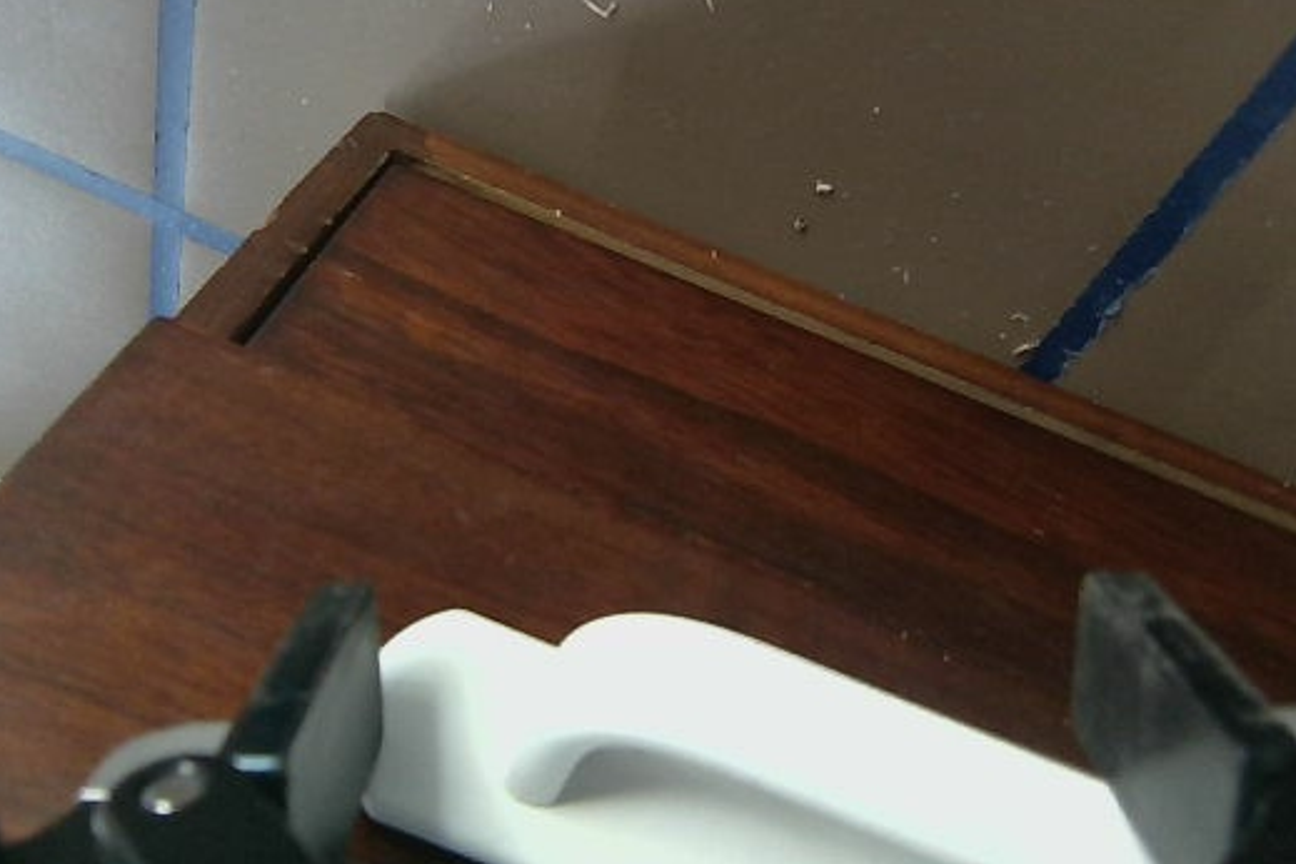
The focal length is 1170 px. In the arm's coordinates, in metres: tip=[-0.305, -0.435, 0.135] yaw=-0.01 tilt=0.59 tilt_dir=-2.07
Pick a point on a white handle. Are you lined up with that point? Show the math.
White handle: at (797, 717)
Spot straight below the gripper: (728, 587)
Gap right in the image ≈ 0.013 m
Gap up in the image ≈ -0.001 m
Image right, in the arm's axes = (cos(yaw), sin(yaw)) = (cos(-0.01), sin(-0.01)) = (1.000, -0.010)
Image up, in the arm's axes = (-sin(yaw), cos(yaw)) = (0.010, 1.000)
Move = gap right × image right + gap up × image up = 0.013 × (1.000, -0.010) + (-0.001) × (0.010, 1.000) = (0.013, -0.001) m
Target = tip + move = (-0.305, -0.435) + (0.013, -0.001) = (-0.292, -0.436) m
Distance to move = √(0.013² + (-0.001)²) = 0.013 m
Lined up (within 0.02 m)? 0.013 < 0.02, so yes
